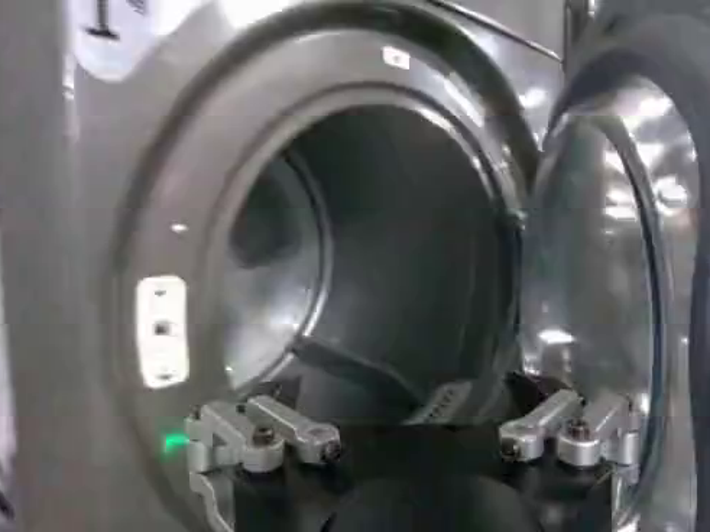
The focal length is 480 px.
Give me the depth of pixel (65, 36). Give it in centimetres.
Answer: 33cm
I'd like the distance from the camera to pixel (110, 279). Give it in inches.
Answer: 14in
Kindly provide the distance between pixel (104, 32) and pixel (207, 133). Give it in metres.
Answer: 0.09m
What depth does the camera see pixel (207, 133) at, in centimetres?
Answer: 39cm
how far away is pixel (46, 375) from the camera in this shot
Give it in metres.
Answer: 0.34m
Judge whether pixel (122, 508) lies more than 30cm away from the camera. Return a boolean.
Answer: true
